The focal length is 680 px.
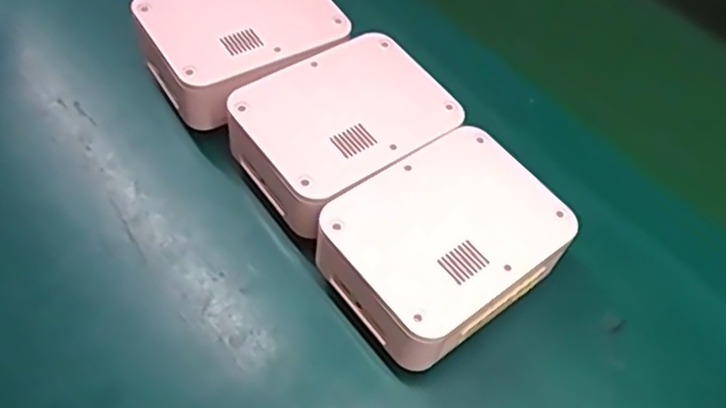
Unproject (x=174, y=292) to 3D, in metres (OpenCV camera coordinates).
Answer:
(-0.115, 0.054, 0.418)

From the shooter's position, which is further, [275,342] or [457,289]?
[275,342]

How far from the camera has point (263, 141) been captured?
39.8cm

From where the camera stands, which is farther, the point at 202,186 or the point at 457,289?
the point at 202,186

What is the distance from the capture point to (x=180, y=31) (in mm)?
483

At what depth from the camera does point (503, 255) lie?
369 millimetres

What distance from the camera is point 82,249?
0.429 m

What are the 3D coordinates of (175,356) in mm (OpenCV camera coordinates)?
(-109, 89, 399)

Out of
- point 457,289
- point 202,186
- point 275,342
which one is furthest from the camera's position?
point 202,186

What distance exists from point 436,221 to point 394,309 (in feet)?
0.198

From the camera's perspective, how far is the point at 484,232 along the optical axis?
14.81 inches

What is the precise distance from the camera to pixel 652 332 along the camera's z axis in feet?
1.321

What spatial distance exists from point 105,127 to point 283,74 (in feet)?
0.480

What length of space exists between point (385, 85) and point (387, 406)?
19.5 cm

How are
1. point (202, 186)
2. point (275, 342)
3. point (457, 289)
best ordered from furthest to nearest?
point (202, 186)
point (275, 342)
point (457, 289)

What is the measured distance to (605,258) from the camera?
1.433ft

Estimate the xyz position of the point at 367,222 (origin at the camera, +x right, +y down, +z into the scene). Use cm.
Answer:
(0.2, 1.0, 37.5)

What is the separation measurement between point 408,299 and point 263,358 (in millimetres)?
102

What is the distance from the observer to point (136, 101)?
1.598 ft

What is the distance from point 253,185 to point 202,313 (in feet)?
0.290

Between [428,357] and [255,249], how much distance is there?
0.136m

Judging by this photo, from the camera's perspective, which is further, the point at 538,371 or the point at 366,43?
the point at 366,43

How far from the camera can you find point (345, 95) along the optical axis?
1.390 feet
